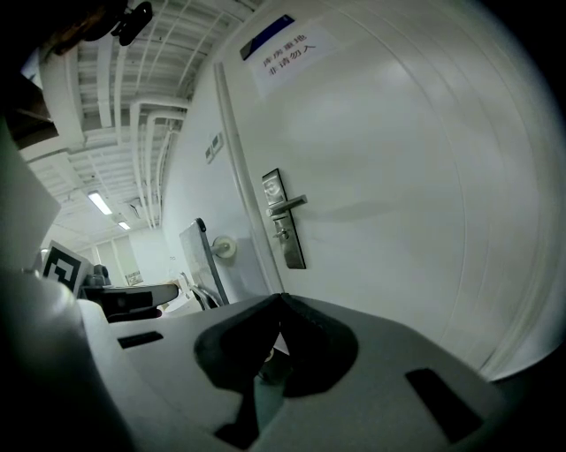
<question>depth from camera for point 210,290
Report lengths in metres. Round it.</question>
<answer>0.61m</answer>
<question>Which of the small nub located at 281,232 and point 178,207 is at the greater distance from the camera?</question>
<answer>point 178,207</answer>
<question>Which object lies further away from the lens, point 389,297 or point 373,131?</question>
<answer>point 389,297</answer>
<question>In this image, is point 380,273 over 0.44m away from the camera? (Y/N)</question>
<answer>N</answer>
<question>What depth would a depth sensor at the camera report for point 382,276? Report lengths in metres. Round it.</question>
<answer>0.28m</answer>
<question>What depth would a depth sensor at the camera report for point 185,273? Report lengths in metres. Round it.</question>
<answer>2.38m</answer>
<question>Based on this photo, what's the distance between point 185,273 and the small nub located at 281,232? Report lengths in metres. Round it.</question>
<answer>3.01m</answer>
